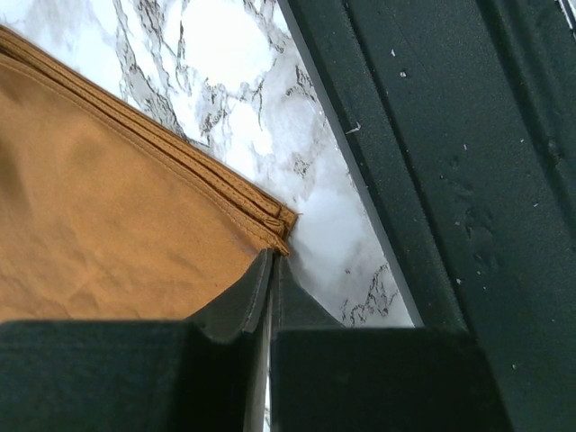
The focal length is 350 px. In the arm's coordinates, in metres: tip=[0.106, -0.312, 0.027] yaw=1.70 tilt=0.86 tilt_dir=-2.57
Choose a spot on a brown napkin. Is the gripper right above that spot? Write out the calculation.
Brown napkin: at (124, 224)
Where the gripper would land: (275, 264)
Gap right in the image ≈ -0.104 m
Gap up in the image ≈ 0.010 m
Image right, in the arm's axes = (cos(yaw), sin(yaw)) = (cos(1.70), sin(1.70)) = (-0.129, 0.992)
Image up, in the arm's axes = (-sin(yaw), cos(yaw)) = (-0.992, -0.129)
Move = gap right × image right + gap up × image up = -0.104 × (-0.129, 0.992) + 0.010 × (-0.992, -0.129) = (0.003, -0.104) m
Target = tip + move = (0.106, -0.312) + (0.003, -0.104) = (0.109, -0.416) m
Distance to move = √(0.003² + (-0.104)²) = 0.104 m
Lined up (within 0.02 m)? 0.104 ≥ 0.02, so no
